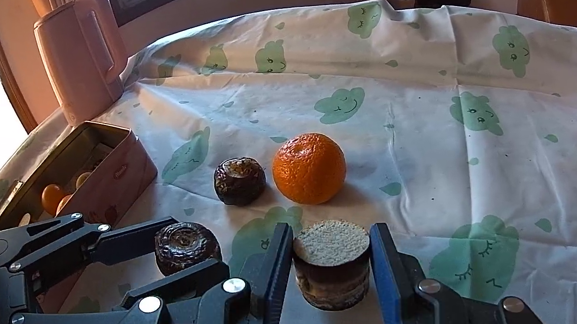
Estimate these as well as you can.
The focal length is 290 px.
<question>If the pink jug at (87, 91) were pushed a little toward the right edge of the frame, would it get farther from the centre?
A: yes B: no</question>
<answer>B</answer>
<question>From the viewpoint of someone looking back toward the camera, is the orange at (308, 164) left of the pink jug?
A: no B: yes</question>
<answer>B</answer>
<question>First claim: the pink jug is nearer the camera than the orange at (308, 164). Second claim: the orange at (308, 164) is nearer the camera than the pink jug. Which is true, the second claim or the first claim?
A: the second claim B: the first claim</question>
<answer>A</answer>
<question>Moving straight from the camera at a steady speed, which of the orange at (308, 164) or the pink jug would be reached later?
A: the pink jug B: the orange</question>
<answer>A</answer>
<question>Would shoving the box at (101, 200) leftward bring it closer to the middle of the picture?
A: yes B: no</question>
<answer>B</answer>
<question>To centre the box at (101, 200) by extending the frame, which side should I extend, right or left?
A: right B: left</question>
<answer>B</answer>
